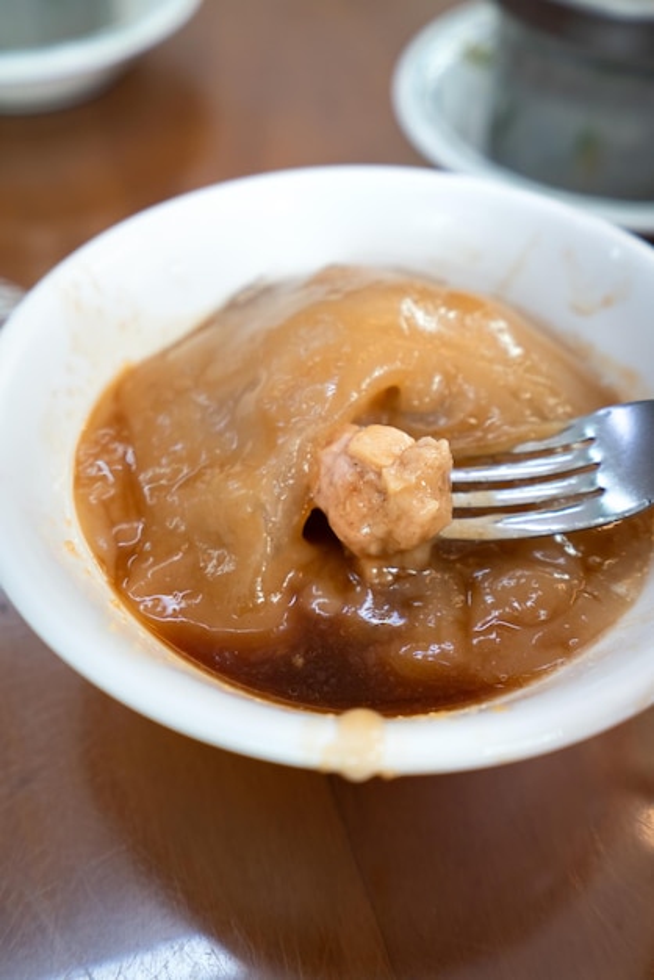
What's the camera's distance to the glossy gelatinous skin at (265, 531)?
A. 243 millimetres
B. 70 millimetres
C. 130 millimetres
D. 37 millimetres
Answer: A. 243 millimetres
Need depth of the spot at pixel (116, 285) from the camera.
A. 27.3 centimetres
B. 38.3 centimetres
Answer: A. 27.3 centimetres
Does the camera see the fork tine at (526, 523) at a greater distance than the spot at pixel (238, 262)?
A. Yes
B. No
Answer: B. No
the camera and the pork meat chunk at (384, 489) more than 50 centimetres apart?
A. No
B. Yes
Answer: A. No
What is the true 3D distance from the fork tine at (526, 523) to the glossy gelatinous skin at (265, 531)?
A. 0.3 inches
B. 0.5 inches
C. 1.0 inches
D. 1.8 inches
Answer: D. 1.8 inches
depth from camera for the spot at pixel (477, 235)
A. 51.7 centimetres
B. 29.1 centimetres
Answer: B. 29.1 centimetres
